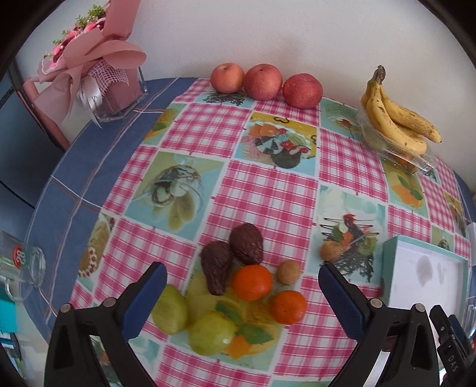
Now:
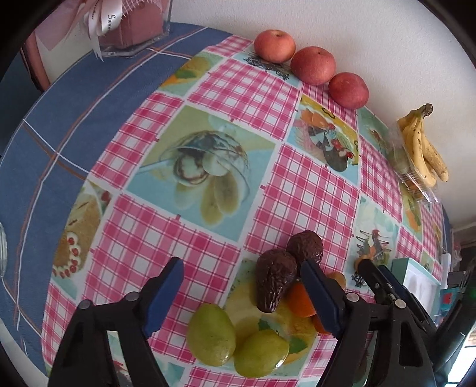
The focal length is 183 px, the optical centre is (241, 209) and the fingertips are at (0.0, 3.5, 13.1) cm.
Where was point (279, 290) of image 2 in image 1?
[215, 273]
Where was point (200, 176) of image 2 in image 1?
[168, 199]
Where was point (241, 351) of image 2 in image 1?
[192, 325]
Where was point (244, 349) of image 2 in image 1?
[194, 324]
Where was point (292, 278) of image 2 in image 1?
[225, 262]
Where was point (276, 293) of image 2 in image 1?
[213, 275]
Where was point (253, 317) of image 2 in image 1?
[209, 301]
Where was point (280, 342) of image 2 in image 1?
[218, 319]
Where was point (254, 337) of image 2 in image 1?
[203, 315]
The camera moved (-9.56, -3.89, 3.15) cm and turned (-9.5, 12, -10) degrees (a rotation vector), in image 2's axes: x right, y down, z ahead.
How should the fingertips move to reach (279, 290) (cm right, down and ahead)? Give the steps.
In image 1: (215, 273)
Lens distortion: small
Without the rotation = (215, 273) rotated by (9.5, -12, 10) degrees = (168, 234)
Parallax in x = 168 - 279 = -111 px
Pixels from centre = 168 - 241 = -73 px
Depth = (focal length * move right - pixels from centre * move ahead) / parallax = (183 * (-9.56) - (-73) * 3.15) / (-111) = (-1749.48 - (-229.95)) / (-111) = -1519.53 / (-111) = 13.7 cm
Right of the camera: about 3.1 cm
Down from the camera: about 6.7 cm
Offset = (right, down, depth) - fingertips = (3.1, 6.7, 13.7) - (0.0, 3.5, 13.1) = (3.1, 3.2, 0.6) cm
Between the fingers? no
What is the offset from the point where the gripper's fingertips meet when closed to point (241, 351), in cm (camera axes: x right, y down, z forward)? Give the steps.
In image 1: (192, 325)
Lens distortion: too large to triangulate
Depth by eye: about 11.6 cm
Right of the camera: about 0.0 cm
Down from the camera: about 11.5 cm
Offset = (right, down, depth) - fingertips = (0.0, 11.5, 11.6) - (0.0, 3.5, 13.1) = (0.0, 8.0, -1.5) cm
Between the fingers? no
